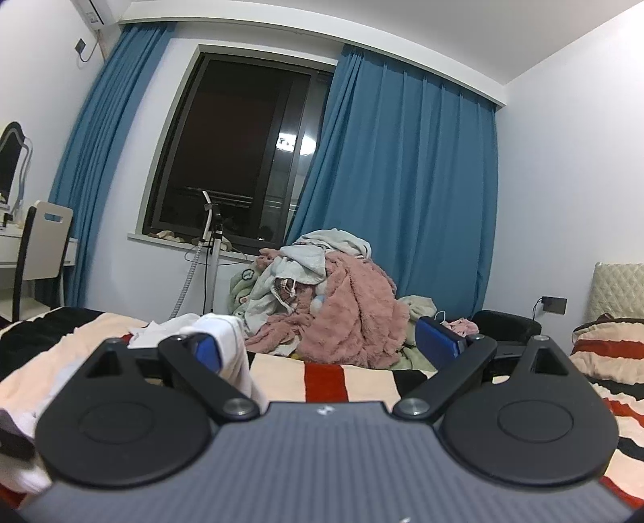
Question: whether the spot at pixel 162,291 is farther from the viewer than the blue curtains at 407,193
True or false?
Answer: false

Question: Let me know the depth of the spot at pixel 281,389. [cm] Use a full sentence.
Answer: The z-distance from the camera to the spot at pixel 281,389 is 51.6 cm.

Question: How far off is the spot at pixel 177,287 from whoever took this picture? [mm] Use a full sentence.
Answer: The distance between the lens and the spot at pixel 177,287 is 1592 mm.

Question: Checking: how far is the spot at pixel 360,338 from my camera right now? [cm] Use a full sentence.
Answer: In camera coordinates, the spot at pixel 360,338 has a depth of 117.0 cm.

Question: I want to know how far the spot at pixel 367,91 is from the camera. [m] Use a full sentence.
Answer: The spot at pixel 367,91 appears at a camera distance of 1.803 m.

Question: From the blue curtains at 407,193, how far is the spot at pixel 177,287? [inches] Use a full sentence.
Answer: The estimated distance from the spot at pixel 177,287 to the blue curtains at 407,193 is 60.2 in.

